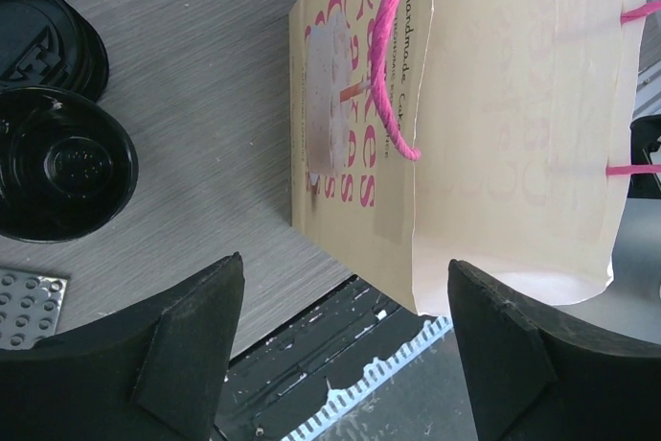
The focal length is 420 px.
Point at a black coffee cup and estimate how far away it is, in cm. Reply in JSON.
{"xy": [39, 150], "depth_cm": 29.7}
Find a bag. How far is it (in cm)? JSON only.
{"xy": [377, 199], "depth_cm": 19.3}
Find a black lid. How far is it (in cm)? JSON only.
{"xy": [22, 41], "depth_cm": 28.5}
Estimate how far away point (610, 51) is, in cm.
21.0
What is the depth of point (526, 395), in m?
0.084
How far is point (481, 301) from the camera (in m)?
0.113
